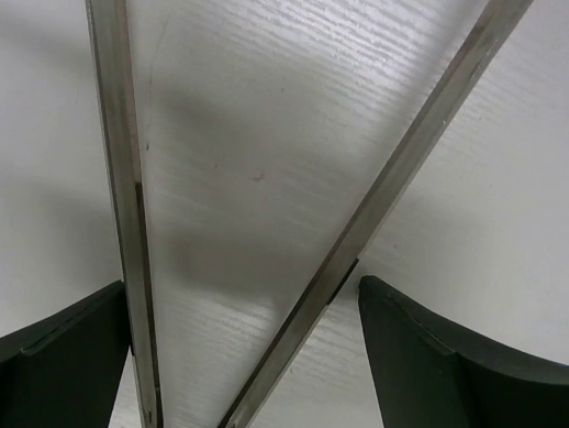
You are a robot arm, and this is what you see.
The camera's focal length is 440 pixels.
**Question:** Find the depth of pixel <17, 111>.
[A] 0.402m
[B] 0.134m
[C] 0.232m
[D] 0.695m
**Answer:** [B]

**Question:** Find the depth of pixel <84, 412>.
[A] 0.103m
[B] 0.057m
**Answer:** [A]

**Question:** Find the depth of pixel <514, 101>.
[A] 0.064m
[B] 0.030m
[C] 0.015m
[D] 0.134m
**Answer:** [D]

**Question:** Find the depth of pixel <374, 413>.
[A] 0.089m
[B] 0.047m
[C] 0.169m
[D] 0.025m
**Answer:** [C]

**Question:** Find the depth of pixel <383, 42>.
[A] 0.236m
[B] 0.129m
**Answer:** [B]

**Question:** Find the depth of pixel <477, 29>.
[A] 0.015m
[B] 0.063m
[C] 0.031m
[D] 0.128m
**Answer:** [D]

